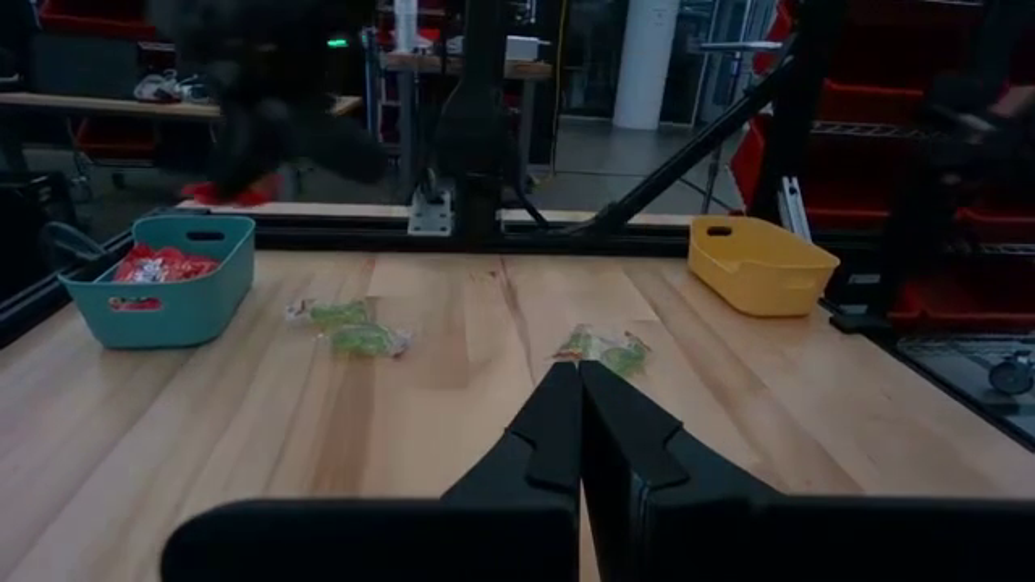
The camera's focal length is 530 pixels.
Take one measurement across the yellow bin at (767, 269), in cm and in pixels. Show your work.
Real size ≈ 15.1 cm
Edges: (691, 234), (817, 297)
Size in the image = √((817 − 691)² + (297 − 234)²) = 141 px
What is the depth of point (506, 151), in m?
0.576
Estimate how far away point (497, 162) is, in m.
0.575
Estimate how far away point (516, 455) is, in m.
0.067
